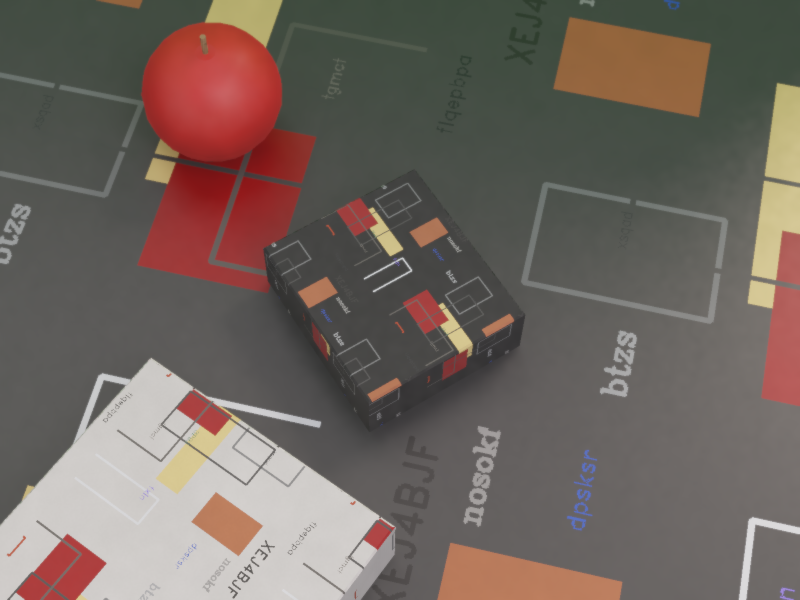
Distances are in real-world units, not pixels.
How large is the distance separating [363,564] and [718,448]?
0.158m

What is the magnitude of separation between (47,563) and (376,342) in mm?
150

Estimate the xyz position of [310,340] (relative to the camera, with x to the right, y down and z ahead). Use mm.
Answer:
(-37, 17, 591)

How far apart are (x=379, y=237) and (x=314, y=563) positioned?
142 millimetres

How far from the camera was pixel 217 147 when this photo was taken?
60.8 centimetres

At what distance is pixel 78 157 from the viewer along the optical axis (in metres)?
0.640

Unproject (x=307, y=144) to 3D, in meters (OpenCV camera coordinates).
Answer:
(-0.042, -0.070, 0.644)

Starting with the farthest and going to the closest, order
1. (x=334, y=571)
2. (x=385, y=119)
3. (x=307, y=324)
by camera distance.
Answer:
(x=385, y=119) > (x=307, y=324) > (x=334, y=571)

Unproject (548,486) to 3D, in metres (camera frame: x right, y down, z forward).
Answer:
(0.059, 0.074, 0.567)

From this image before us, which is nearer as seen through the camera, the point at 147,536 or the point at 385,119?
the point at 147,536

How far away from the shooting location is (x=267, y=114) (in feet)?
2.005

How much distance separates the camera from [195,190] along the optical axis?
63.2cm

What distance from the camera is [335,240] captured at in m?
0.586

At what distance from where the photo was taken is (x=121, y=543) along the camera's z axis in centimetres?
52.0

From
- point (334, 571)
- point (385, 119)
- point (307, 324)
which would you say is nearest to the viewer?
point (334, 571)

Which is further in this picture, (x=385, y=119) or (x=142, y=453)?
(x=385, y=119)

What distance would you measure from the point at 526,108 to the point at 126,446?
246 mm

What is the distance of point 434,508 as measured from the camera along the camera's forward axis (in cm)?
56.2

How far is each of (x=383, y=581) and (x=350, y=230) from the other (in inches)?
5.65

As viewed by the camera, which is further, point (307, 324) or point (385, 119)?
point (385, 119)

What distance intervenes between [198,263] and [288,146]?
0.234ft

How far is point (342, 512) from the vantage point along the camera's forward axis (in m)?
0.526

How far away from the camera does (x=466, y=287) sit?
1.891 feet
